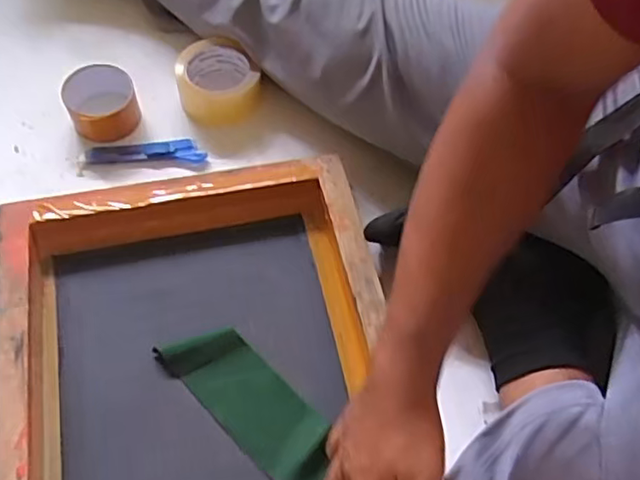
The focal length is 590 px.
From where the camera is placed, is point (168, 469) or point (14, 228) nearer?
point (168, 469)

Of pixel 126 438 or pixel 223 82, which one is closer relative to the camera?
pixel 126 438

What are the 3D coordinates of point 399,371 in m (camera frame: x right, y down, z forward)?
(0.057, 0.094, 0.421)

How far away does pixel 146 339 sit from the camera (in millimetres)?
573

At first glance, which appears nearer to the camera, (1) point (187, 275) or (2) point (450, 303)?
(2) point (450, 303)

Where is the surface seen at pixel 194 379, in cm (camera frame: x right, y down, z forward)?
(-11.7, 13.0, 55.4)

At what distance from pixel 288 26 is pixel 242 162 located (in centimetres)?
16.0

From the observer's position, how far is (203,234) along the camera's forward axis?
622 millimetres

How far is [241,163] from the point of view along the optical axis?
69.5 cm

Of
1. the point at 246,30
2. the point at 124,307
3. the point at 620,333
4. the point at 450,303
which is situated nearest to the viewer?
the point at 450,303

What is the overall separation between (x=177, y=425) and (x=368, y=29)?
428 mm

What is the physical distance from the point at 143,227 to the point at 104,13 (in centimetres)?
34.0

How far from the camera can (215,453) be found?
20.99 inches

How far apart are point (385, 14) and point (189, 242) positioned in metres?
0.306

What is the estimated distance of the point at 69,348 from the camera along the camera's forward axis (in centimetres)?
56.1

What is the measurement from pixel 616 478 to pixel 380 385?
0.616 ft

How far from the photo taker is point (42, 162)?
2.229 feet

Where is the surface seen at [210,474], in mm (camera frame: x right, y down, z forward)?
(-97, 208, 526)

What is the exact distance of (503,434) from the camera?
516mm

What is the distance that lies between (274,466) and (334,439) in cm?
7.0

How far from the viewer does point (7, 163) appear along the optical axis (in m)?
0.677

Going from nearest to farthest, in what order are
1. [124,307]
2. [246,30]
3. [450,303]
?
1. [450,303]
2. [124,307]
3. [246,30]

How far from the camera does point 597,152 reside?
1.619 feet
